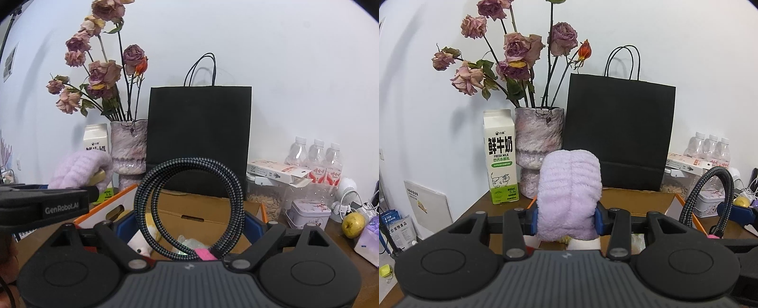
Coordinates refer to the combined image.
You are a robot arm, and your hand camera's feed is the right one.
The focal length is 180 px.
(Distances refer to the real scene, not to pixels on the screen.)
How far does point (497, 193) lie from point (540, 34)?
18.65 inches

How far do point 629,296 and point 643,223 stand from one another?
0.068m

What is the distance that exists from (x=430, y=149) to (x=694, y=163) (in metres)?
0.969

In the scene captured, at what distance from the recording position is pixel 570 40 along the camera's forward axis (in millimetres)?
278

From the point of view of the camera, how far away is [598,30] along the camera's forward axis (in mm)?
412

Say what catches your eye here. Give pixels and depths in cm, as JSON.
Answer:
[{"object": "vase", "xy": [538, 142], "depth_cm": 40.2}, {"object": "lilac fluffy towel roll", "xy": [569, 194], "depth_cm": 12.4}]

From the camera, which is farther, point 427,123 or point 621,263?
point 427,123

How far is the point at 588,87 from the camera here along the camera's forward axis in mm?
374

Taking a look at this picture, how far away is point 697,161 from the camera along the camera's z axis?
383 mm

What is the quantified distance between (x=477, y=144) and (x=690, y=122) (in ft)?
2.349

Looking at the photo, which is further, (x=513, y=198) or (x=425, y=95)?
(x=425, y=95)

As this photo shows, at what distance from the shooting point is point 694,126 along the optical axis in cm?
44.7

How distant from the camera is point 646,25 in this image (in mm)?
381

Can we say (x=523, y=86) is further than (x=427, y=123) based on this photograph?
No

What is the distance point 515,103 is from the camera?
0.401m

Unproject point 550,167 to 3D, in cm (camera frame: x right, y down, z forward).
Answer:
(-1.4, 0.8, 14.2)

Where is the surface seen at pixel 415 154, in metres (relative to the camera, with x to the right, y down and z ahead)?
(-0.764, -0.016, 0.642)

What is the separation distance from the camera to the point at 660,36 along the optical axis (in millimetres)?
385
